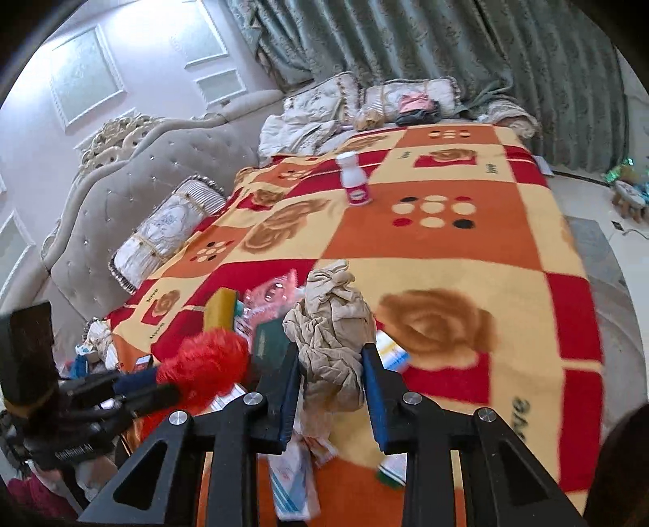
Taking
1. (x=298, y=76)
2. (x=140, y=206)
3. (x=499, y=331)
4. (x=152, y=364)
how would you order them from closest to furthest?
(x=499, y=331)
(x=152, y=364)
(x=140, y=206)
(x=298, y=76)

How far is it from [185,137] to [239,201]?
75.8 centimetres

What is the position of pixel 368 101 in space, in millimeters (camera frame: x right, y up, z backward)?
(281, 1253, -1318)

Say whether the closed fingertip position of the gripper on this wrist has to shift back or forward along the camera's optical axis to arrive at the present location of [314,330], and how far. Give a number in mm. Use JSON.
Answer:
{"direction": "back", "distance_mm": 23}

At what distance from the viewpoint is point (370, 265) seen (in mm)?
353

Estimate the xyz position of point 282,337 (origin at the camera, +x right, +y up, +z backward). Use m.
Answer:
(-0.042, -0.047, -0.229)

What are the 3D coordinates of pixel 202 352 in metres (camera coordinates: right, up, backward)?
(-0.091, -0.047, -0.163)

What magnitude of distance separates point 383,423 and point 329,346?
42mm

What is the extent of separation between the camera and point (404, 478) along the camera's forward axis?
0.471ft

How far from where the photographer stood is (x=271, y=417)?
71 millimetres

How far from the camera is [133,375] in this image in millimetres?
147

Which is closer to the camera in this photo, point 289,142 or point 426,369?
point 426,369

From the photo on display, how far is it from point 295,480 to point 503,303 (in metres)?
0.28

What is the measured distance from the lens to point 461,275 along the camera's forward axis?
28.1cm

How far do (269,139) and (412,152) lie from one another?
1.28 m

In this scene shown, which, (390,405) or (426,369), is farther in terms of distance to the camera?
(426,369)

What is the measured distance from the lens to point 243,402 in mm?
75

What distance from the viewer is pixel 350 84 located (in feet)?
4.58

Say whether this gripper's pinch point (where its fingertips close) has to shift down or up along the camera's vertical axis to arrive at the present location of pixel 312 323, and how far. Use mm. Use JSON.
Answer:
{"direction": "up", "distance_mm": 21}

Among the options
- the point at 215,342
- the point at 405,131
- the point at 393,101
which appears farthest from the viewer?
the point at 393,101

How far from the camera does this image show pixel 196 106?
49.47 inches

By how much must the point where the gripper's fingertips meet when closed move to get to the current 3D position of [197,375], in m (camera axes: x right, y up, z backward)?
(-0.090, -0.024, -0.020)

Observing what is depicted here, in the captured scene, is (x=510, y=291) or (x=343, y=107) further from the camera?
(x=343, y=107)

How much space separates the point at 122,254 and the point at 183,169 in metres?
0.56

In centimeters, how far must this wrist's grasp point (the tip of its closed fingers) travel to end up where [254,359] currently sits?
11.9

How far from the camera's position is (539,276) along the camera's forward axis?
0.23 meters

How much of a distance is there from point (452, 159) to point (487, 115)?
92.6cm
